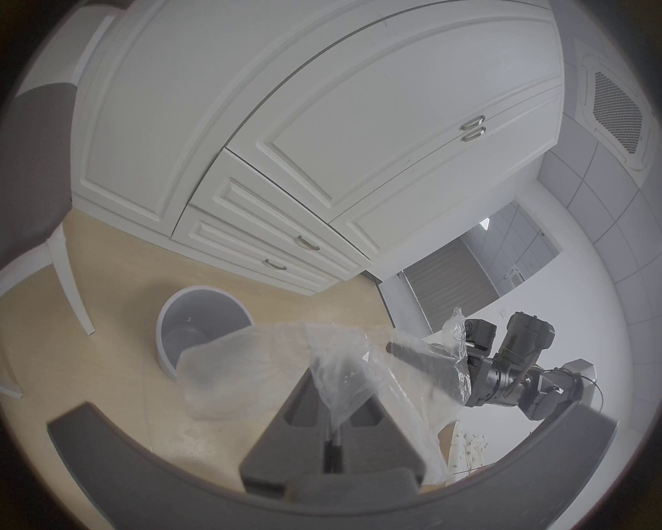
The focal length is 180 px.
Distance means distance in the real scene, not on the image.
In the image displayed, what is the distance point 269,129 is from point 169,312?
1.456 feet

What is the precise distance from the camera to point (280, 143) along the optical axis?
1.165 feet

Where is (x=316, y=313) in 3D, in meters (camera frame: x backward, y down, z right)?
(-1.059, 0.287, -0.093)

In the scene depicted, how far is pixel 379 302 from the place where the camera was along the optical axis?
2256mm

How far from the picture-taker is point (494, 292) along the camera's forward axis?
4308 millimetres

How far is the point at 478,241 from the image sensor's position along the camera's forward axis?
14.085 ft

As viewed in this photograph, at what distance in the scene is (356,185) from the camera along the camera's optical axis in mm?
510

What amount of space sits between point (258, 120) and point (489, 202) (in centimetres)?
247.9

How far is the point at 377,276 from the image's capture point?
7.822 ft

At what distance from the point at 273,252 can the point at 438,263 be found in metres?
6.232

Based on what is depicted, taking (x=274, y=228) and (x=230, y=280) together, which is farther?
(x=230, y=280)

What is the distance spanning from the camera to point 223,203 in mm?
426

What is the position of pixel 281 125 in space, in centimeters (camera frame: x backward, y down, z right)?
(-32.3, -30.7, -11.0)

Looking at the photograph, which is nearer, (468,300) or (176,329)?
(176,329)

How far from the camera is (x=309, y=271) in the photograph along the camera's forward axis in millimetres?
836

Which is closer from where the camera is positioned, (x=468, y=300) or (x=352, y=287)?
(x=352, y=287)

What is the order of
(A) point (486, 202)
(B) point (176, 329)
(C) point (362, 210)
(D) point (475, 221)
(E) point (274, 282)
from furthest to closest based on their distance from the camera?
(D) point (475, 221) → (A) point (486, 202) → (E) point (274, 282) → (C) point (362, 210) → (B) point (176, 329)

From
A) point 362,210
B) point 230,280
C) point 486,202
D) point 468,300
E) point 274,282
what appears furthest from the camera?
point 468,300

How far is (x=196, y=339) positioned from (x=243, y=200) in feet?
1.454

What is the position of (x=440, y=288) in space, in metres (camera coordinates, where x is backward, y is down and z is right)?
(-5.335, 0.771, 3.621)

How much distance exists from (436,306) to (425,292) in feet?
1.922

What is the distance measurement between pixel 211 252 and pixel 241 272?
0.172 meters

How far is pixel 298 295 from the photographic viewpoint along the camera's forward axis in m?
1.006
